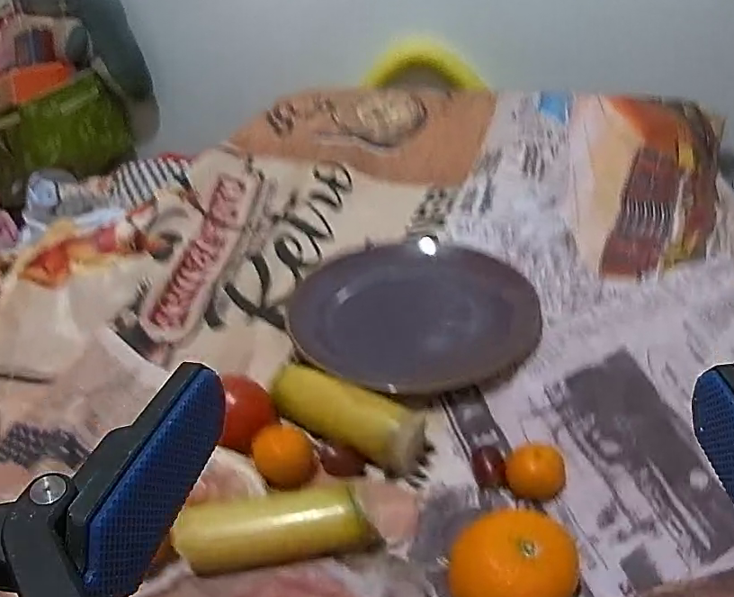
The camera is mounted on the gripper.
How far is the red tomato at (x=247, y=411) from me, looking through this camera in cm?
Relative to the camera, the red tomato at (x=247, y=411) sits at a depth of 34.3 cm.
the depth at the newspaper-print cloth at (x=655, y=431) in cm?
From the lens, the newspaper-print cloth at (x=655, y=431) is about 31.4 cm away.
Can you tell how far pixel (x=568, y=55) is from the camera in cm?
Seen from the camera, pixel (x=568, y=55) lies at a depth of 129.0 cm.
